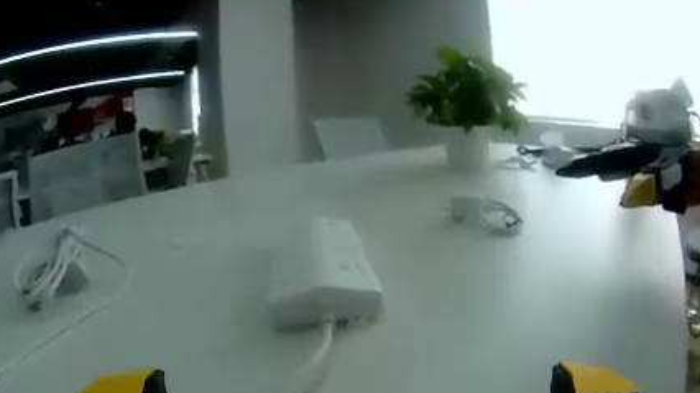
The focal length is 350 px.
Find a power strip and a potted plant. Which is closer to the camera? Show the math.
Power strip: pixel (322, 273), depth: about 26.6 cm
Potted plant: pixel (469, 104), depth: about 95.8 cm
Comparison: 26.6 < 95.8
Closer to the camera: power strip
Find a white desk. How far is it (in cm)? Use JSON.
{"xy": [469, 357], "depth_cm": 18.8}
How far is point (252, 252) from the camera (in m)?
0.37
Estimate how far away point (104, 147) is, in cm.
104.4
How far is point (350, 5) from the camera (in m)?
3.21
